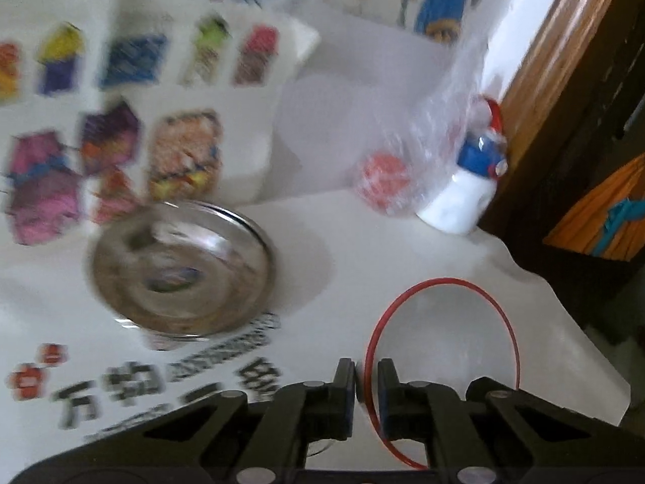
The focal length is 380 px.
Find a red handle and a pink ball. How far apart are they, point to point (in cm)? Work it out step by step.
Red handle: pixel (496, 113), depth ≈ 48.8 cm
Pink ball: pixel (388, 178), depth ≈ 47.2 cm
Difference across the image ≈ 19.4 cm
Depth difference = 48.8 - 47.2 = 1.6 cm
Total distance = √(difference across the image² + depth difference²) = √(19.4² + 1.6²) = 19.5 cm
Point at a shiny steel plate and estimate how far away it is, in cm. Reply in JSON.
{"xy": [182, 271], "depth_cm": 30.5}
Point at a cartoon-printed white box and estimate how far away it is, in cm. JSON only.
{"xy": [462, 197], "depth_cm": 49.2}
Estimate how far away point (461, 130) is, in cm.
41.7
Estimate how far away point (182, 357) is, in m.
0.260
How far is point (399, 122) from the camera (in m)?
0.444
